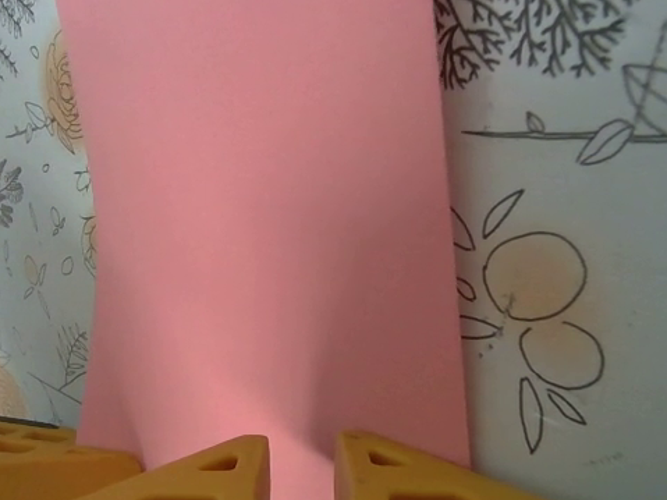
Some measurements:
The estimated distance from point 361,361 to the paper at 259,165 is 1.4 inches.
The vector from point 439,165 to point 173,321 has a length of 2.8 inches.
The estimated distance from point 531,407 to point 539,57 is 1.7 inches.
The actual distance between point 506,11 and point 48,34 is close to 4.6 inches.
